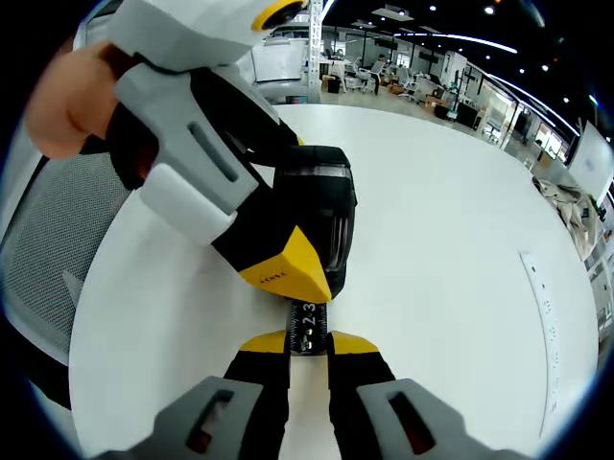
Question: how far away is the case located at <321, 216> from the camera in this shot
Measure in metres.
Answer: 0.094 m

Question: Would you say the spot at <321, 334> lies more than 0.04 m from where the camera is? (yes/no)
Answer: yes

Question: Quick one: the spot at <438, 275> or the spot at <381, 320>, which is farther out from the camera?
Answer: the spot at <438, 275>

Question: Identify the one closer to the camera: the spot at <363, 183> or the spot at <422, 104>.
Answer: the spot at <363, 183>

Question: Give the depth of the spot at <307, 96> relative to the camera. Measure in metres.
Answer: 0.773 m

